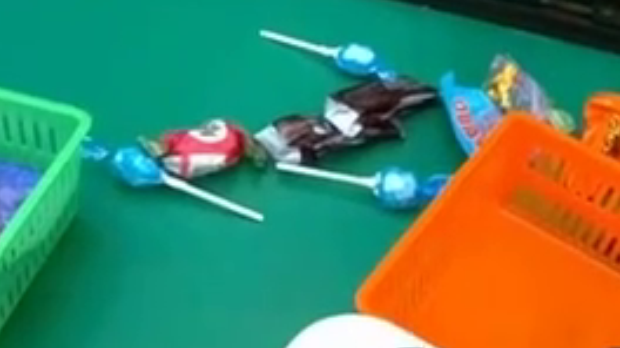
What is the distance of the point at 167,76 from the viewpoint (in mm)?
463

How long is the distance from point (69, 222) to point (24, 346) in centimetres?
6.5

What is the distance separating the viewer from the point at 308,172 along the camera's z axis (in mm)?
411

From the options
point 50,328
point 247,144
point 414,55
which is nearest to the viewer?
point 50,328

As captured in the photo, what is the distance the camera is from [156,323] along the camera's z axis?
1.142ft

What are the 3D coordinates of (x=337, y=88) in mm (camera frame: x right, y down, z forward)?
(18, -51, 467)

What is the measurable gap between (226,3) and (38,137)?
0.620 ft

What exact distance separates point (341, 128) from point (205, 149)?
7.4 centimetres

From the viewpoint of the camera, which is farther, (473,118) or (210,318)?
(473,118)

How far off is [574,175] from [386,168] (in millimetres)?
98

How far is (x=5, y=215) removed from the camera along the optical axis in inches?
13.80

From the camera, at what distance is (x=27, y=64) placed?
45.9cm

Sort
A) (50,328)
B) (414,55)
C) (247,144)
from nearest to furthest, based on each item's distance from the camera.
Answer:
(50,328), (247,144), (414,55)

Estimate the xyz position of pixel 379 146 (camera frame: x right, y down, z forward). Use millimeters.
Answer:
(40, -15, 435)

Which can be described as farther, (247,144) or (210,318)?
(247,144)

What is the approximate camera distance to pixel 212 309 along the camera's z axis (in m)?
0.35

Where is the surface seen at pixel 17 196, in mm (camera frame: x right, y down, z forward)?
(-127, 11, 357)

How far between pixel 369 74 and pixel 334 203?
4.20 inches

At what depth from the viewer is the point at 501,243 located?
392 mm

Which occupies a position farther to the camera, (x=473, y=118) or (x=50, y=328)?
(x=473, y=118)

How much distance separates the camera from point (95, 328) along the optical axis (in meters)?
0.34

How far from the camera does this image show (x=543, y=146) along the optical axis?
1.243 ft

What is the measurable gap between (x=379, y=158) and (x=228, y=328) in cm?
13.5
